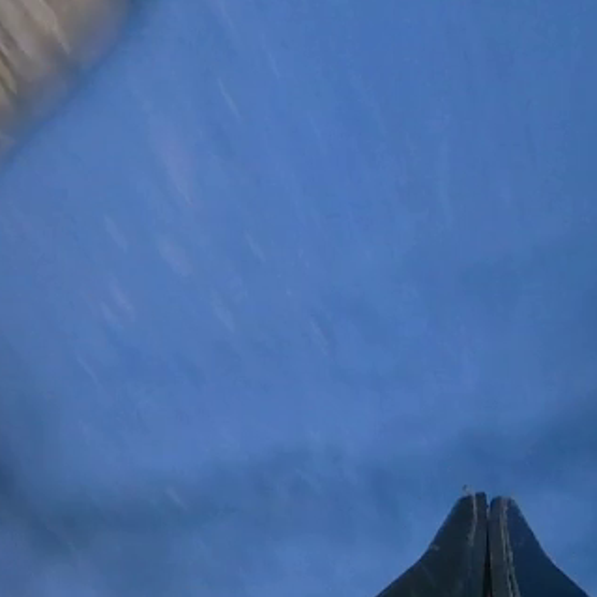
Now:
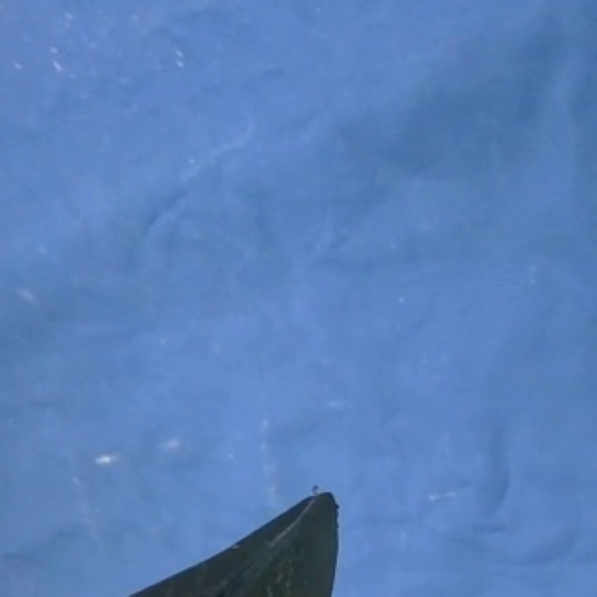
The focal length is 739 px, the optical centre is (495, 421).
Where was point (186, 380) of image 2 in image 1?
out of view
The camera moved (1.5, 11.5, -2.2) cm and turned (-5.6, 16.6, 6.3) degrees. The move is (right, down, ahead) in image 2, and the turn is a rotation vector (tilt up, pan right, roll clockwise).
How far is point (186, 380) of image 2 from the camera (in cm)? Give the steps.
Match in image 1: out of view, so can't triangulate
Estimated depth: about 34.9 cm
